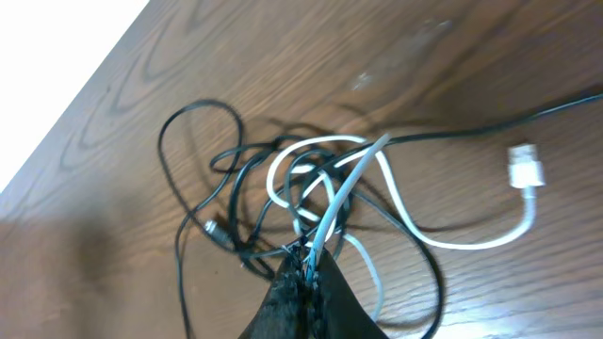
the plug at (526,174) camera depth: 18cm
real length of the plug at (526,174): 3cm
